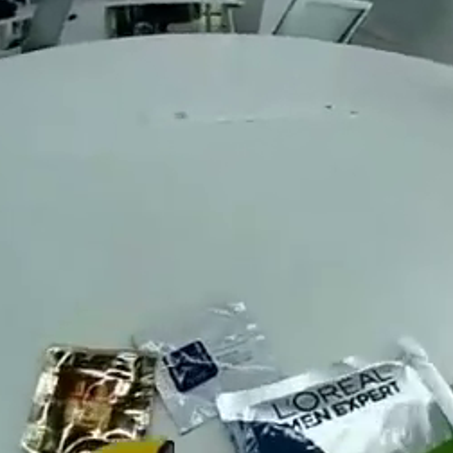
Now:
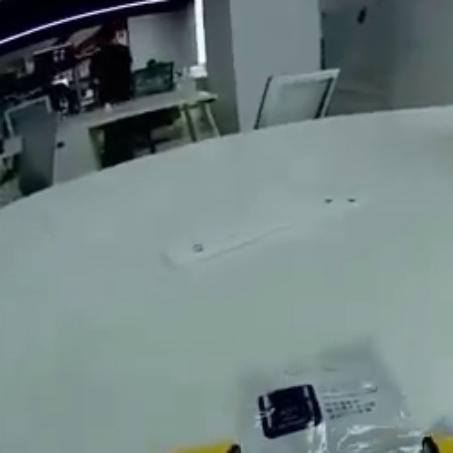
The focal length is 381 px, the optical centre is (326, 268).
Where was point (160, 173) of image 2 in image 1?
[163, 50]
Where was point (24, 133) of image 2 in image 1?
[39, 2]
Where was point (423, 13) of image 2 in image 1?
out of view
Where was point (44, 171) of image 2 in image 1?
[50, 39]
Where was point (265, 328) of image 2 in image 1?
[226, 200]
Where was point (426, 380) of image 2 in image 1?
[391, 297]
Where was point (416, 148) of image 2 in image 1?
[429, 92]
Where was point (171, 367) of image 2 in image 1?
[113, 219]
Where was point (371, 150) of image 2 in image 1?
[383, 80]
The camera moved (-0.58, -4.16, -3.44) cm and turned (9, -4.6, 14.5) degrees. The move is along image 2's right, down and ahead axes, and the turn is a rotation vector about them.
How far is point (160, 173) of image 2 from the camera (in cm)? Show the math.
Match in image 1: (163, 50)
Lens distortion: too large to triangulate
Depth ≈ 73.8 cm
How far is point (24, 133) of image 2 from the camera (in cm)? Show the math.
Match in image 1: (39, 2)
Lens distortion: too large to triangulate
Depth ≈ 151.3 cm
